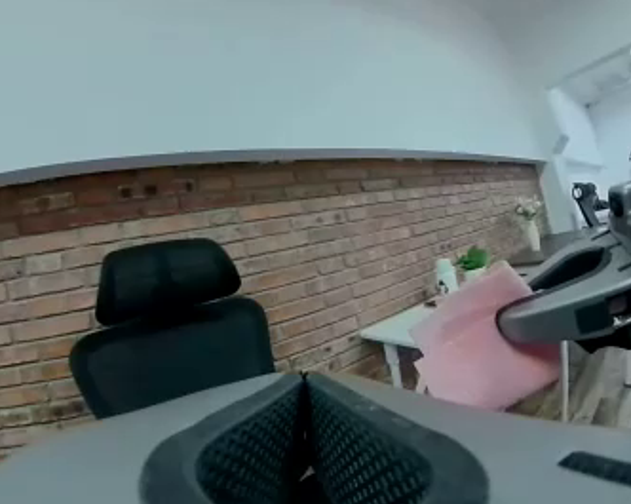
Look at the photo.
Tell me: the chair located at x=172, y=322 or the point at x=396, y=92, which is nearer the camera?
The chair located at x=172, y=322
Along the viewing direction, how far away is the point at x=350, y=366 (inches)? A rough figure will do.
52 inches
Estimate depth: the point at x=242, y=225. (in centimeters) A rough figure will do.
113 centimeters
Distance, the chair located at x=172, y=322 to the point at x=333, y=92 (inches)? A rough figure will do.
46 inches
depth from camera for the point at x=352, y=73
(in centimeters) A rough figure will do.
127 centimeters
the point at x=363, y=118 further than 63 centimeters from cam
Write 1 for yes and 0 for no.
1
